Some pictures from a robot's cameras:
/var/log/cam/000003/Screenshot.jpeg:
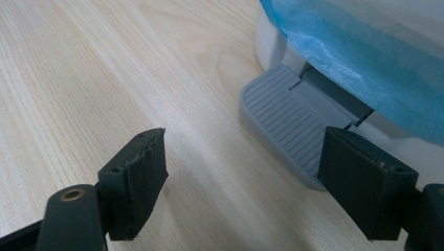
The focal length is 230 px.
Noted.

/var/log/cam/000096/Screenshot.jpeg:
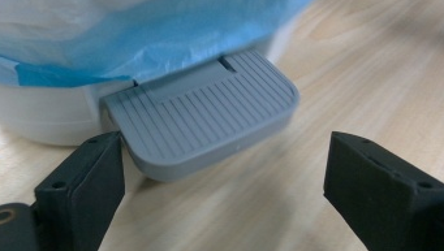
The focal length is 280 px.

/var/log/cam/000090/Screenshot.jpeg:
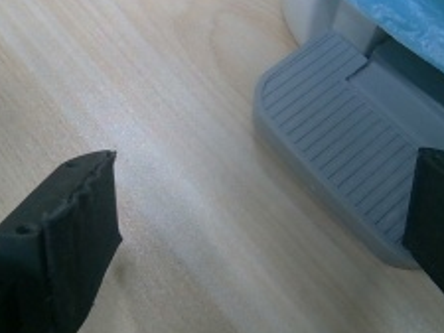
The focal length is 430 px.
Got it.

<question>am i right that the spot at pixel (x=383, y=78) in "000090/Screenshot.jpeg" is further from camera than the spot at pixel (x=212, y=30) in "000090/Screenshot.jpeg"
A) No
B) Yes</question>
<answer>A)</answer>
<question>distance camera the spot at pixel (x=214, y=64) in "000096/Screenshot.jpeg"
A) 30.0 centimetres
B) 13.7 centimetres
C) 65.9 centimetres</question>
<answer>B)</answer>
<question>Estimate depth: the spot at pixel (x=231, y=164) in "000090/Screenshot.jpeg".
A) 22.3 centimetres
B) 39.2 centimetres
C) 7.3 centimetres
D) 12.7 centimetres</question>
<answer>D)</answer>
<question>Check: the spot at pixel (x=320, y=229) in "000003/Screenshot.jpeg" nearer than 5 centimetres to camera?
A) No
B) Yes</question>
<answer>A)</answer>
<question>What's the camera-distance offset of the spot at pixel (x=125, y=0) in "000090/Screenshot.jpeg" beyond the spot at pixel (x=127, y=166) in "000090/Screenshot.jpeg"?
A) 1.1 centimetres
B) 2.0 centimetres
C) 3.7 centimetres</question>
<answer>C)</answer>
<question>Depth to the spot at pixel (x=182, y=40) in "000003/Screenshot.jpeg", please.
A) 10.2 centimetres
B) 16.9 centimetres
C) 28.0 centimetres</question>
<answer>B)</answer>
